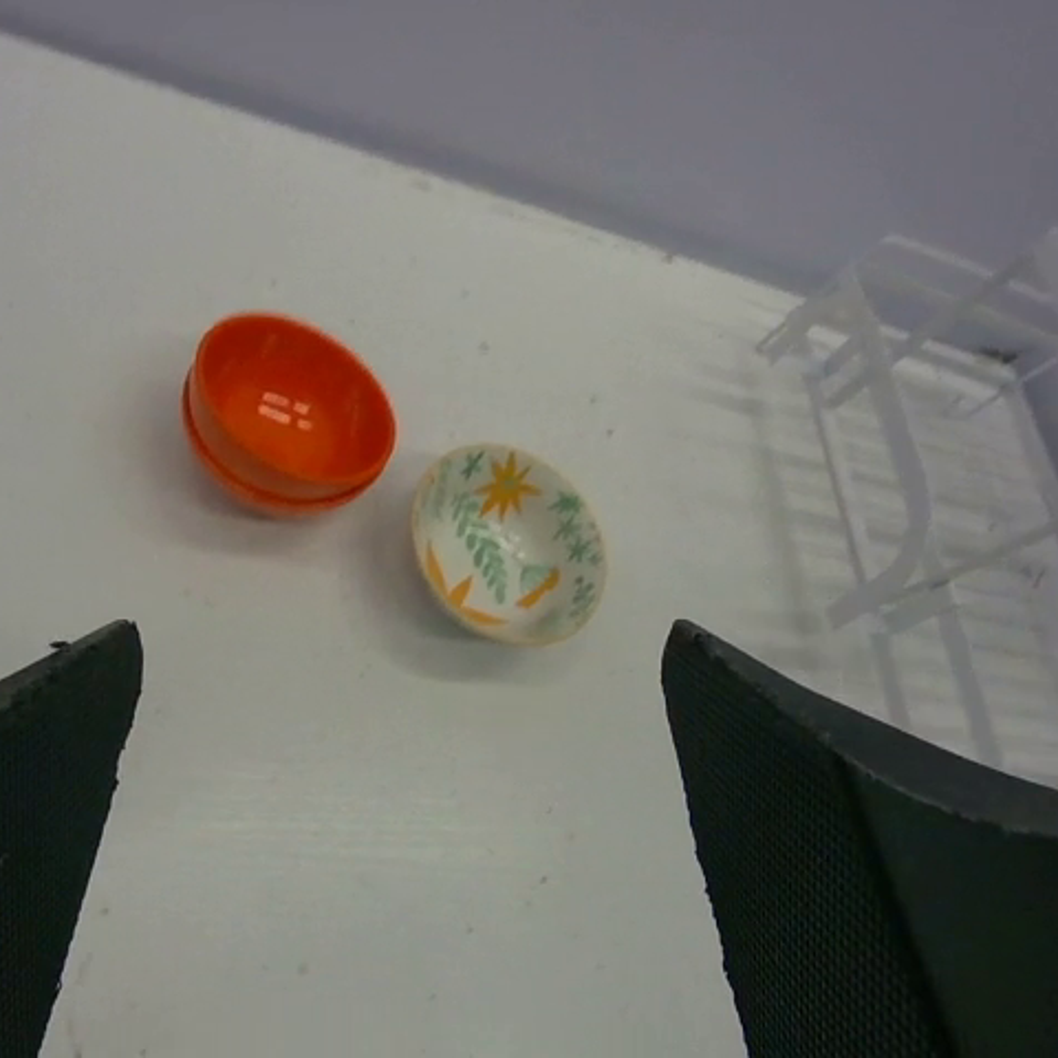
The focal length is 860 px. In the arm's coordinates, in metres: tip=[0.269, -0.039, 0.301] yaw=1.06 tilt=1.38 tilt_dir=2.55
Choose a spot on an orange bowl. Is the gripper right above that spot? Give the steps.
Orange bowl: at (296, 417)
Where the gripper would land: (165, 890)
Error right in the picture ≈ 0.030 m
Error up in the picture ≈ 0.246 m
Picture right, in the arm's axes = (cos(yaw), sin(yaw)) = (cos(1.06), sin(1.06)) = (0.489, 0.872)
Picture up, in the arm's axes = (-sin(yaw), cos(yaw)) = (-0.872, 0.489)
Move = error right × picture right + error up × picture up = 0.030 × (0.489, 0.872) + 0.246 × (-0.872, 0.489) = (-0.200, 0.146) m
New position = tip + move = (0.269, -0.039) + (-0.200, 0.146) = (0.069, 0.107) m
Distance to move = √((-0.200)² + 0.146²) = 0.248 m
Lined up (within 0.02 m)? 0.248 ≥ 0.02, so no
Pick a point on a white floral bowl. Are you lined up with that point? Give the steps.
White floral bowl: at (510, 552)
Where the gripper would land: (165, 890)
Error right in the picture ≈ 0.174 m
Error up in the picture ≈ 0.201 m
Picture right, in the arm's axes = (cos(yaw), sin(yaw)) = (cos(1.06), sin(1.06)) = (0.489, 0.872)
Picture up, in the arm's axes = (-sin(yaw), cos(yaw)) = (-0.872, 0.489)
Move = error right × picture right + error up × picture up = 0.174 × (0.489, 0.872) + 0.201 × (-0.872, 0.489) = (-0.090, 0.250) m
New position = tip + move = (0.269, -0.039) + (-0.090, 0.250) = (0.179, 0.211) m
Distance to move = √((-0.090)² + 0.250²) = 0.266 m
Lined up (within 0.02 m)? 0.266 ≥ 0.02, so no
